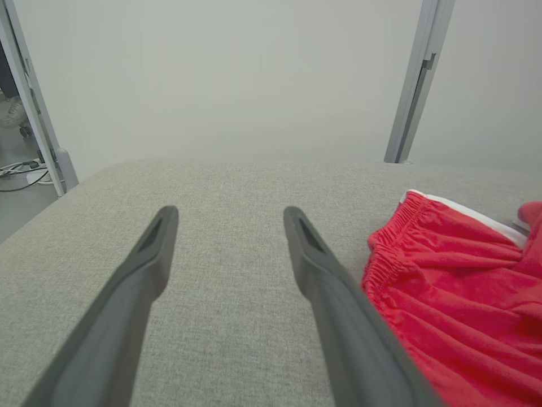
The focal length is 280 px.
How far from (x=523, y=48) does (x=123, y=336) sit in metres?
0.896

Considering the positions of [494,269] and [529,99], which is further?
[529,99]

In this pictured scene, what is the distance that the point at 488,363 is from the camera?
6.65 inches

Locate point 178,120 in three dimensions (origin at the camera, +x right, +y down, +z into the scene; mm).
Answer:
(-261, -236, 760)

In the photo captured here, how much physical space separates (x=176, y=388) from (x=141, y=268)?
0.139 meters

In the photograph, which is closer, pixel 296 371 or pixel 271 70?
pixel 296 371

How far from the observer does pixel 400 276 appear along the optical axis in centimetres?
21.2

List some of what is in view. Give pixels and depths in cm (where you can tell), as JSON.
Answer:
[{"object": "shorts", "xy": [488, 294], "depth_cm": 21.9}, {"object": "metal frame leg", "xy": [25, 95]}]

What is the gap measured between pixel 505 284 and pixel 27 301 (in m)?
0.378

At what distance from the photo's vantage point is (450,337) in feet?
0.589

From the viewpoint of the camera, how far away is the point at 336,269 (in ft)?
0.256

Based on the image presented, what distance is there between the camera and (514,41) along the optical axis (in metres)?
0.625

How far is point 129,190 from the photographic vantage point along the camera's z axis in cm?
37.7

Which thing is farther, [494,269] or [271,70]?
[271,70]

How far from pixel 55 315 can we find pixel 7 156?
177.4 centimetres

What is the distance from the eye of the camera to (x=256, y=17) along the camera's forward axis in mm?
616

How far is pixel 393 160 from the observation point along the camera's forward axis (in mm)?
789

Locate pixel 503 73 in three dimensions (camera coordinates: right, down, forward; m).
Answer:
(0.527, -0.295, 0.662)
